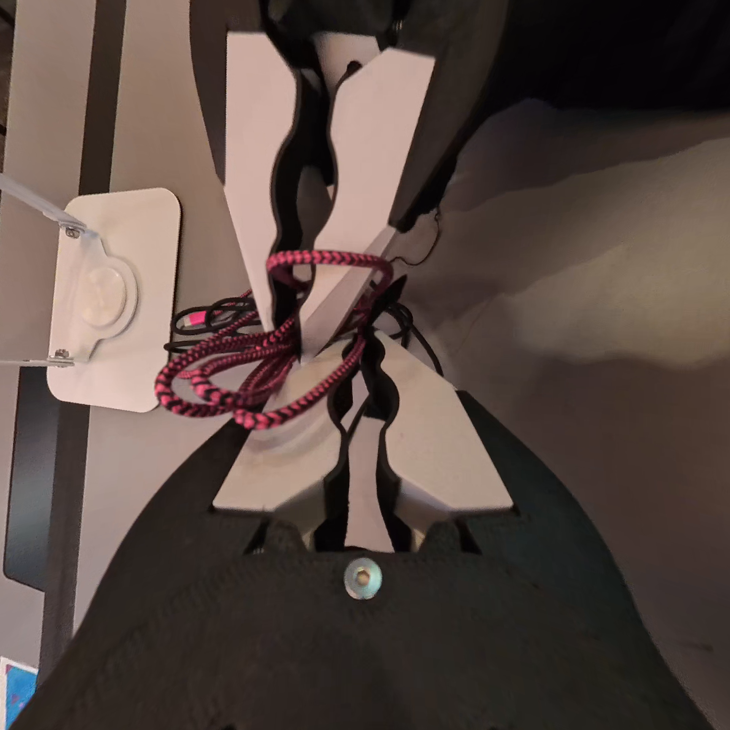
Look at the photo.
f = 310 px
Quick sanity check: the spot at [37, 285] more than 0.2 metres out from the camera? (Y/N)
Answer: Y
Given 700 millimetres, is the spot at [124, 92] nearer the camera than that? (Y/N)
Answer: Y
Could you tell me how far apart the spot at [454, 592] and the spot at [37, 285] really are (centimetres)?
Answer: 52.3 centimetres
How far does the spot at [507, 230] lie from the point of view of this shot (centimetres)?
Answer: 22.4 centimetres
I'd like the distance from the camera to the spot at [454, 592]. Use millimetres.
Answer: 47 millimetres
